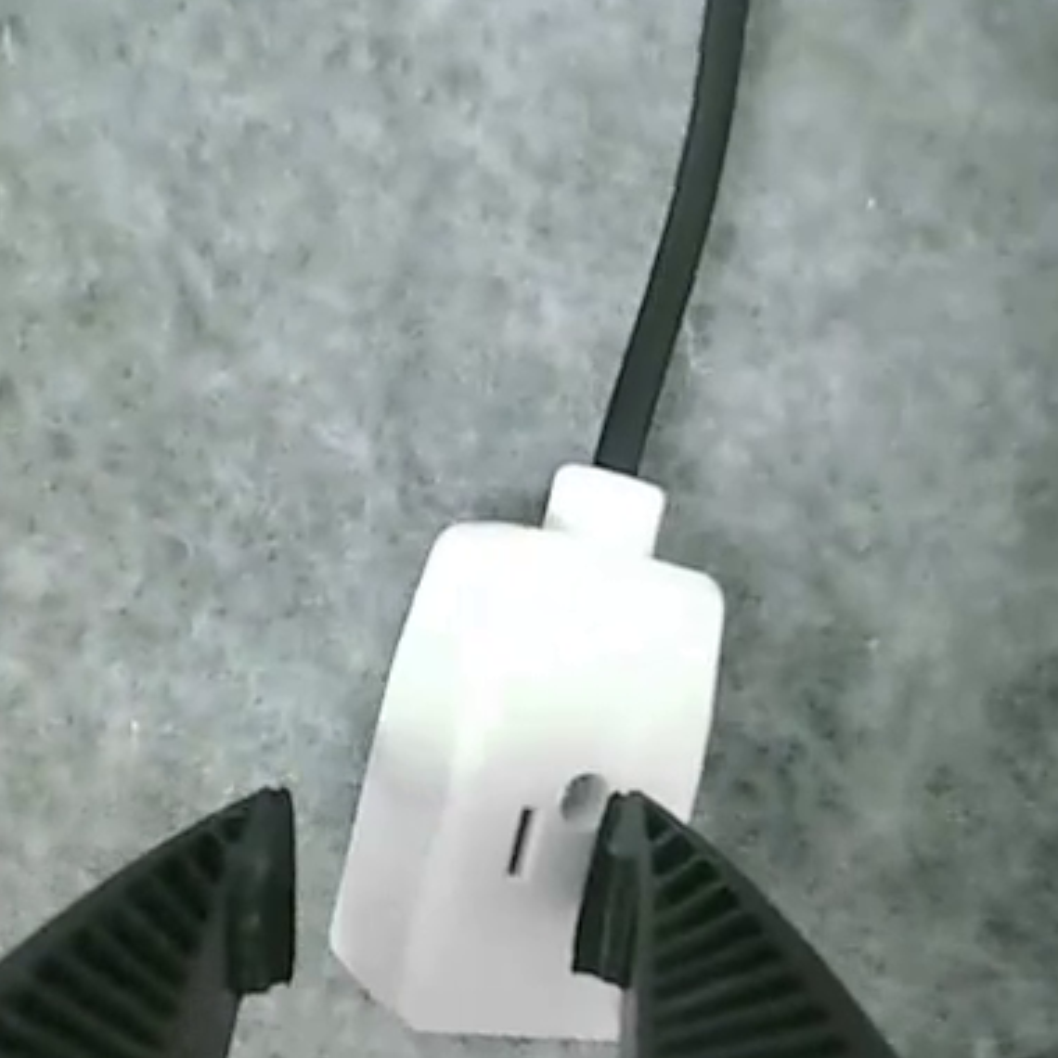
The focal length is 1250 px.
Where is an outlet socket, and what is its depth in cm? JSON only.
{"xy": [530, 716], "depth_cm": 12.5}
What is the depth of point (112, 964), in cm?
10.0
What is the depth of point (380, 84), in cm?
13.9
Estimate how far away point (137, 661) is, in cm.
14.3
